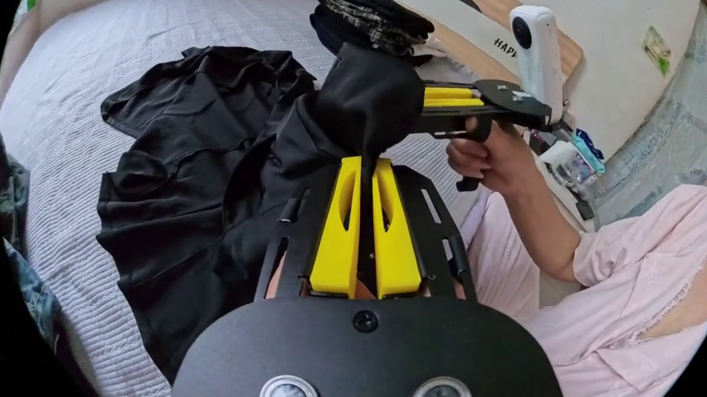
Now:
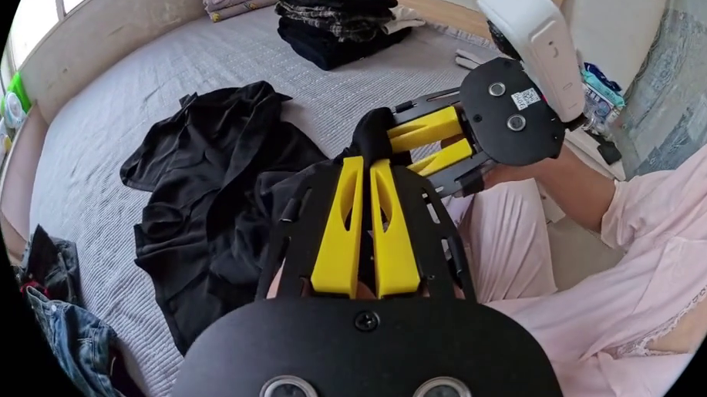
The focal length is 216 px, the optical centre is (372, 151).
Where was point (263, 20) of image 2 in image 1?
[290, 2]
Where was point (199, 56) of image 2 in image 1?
[219, 14]
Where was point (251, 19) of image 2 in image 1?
out of view
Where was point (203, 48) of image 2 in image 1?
[224, 8]
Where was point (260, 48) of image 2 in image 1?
[285, 28]
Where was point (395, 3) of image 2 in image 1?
[432, 29]
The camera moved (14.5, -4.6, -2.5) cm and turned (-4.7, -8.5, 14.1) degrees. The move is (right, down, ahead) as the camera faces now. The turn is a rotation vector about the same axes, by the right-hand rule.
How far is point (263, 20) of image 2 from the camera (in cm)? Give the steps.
Match in image 1: (290, 2)
Lens distortion: too large to triangulate
Depth ≈ 127.5 cm
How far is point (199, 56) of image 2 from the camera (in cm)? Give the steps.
Match in image 1: (219, 14)
Lens distortion: too large to triangulate
Depth ≈ 90.9 cm
